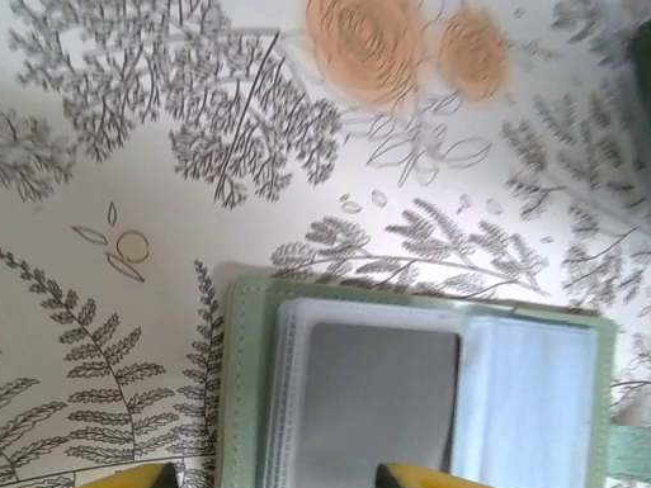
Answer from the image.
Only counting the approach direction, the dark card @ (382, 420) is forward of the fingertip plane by 1.5 inches.
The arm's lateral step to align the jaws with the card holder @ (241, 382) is 0.4 inches to the left.
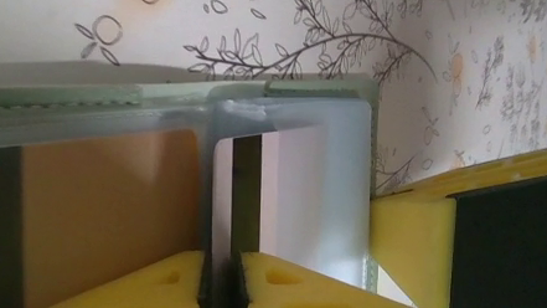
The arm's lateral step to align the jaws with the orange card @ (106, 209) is 0.9 inches to the left.
